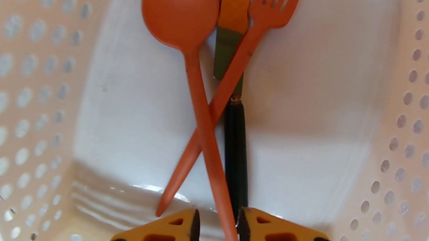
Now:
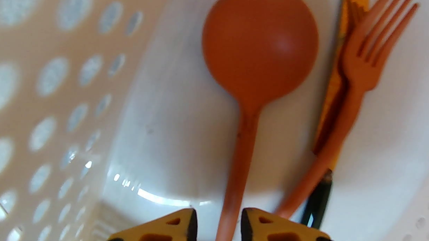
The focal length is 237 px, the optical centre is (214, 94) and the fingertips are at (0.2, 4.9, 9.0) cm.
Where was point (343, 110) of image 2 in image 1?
[242, 44]
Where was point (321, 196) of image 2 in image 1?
[235, 120]
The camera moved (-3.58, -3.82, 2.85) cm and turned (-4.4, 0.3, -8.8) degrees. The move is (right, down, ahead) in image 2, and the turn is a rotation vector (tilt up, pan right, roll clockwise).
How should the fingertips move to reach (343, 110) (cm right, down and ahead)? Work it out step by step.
Same point in image 1: (242, 44)
Lens distortion: too large to triangulate
Estimated depth: about 8.7 cm
Right of the camera: about 5.4 cm
Down from the camera: about 0.7 cm
Offset = (right, down, depth) - fingertips = (5.4, 0.7, 8.7) - (0.2, 4.9, 9.0) = (5.2, -4.2, -0.3) cm
Between the fingers? no
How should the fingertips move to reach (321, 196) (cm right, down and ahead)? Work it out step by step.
Same point in image 1: (235, 120)
Lens distortion: too large to triangulate
Estimated depth: about 9.3 cm
Right of the camera: about 5.0 cm
Down from the camera: about 4.8 cm
Offset = (right, down, depth) - fingertips = (5.0, 4.8, 9.3) - (0.2, 4.9, 9.0) = (4.8, -0.1, 0.3) cm
Between the fingers? maybe
